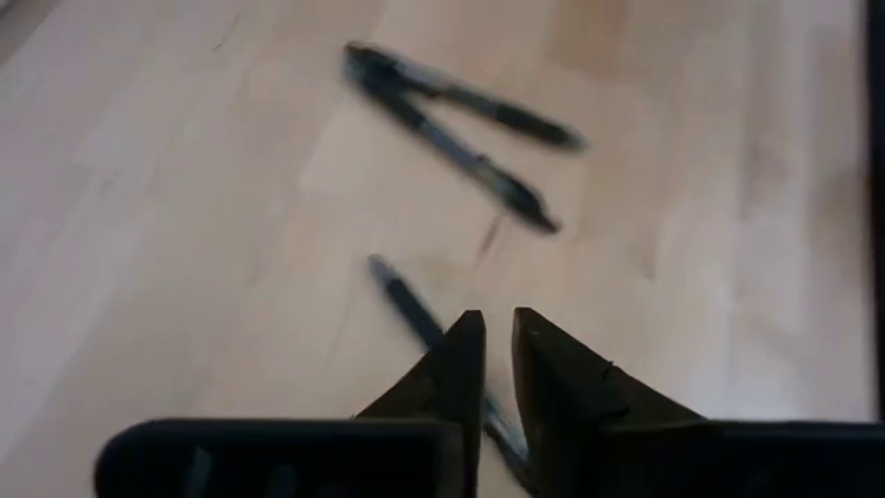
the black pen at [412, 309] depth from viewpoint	205 mm
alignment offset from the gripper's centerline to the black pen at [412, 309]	26 mm to the left, 39 mm down
